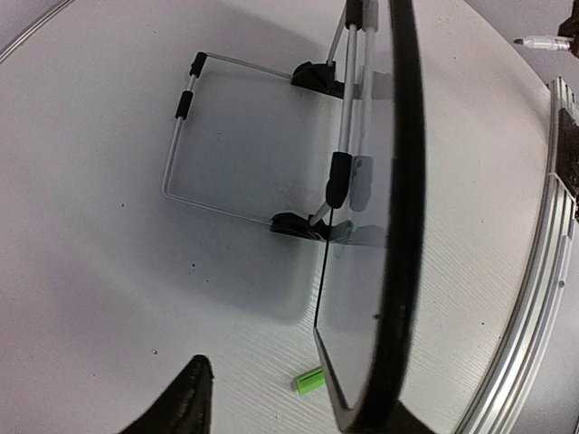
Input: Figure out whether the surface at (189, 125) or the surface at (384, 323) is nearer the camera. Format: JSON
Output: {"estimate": "surface at (384, 323)"}
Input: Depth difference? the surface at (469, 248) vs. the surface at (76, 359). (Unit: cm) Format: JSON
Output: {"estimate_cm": 10.6}
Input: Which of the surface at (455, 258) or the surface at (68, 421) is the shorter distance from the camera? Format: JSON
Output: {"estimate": "surface at (68, 421)"}
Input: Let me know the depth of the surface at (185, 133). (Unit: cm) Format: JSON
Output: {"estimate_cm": 26.8}
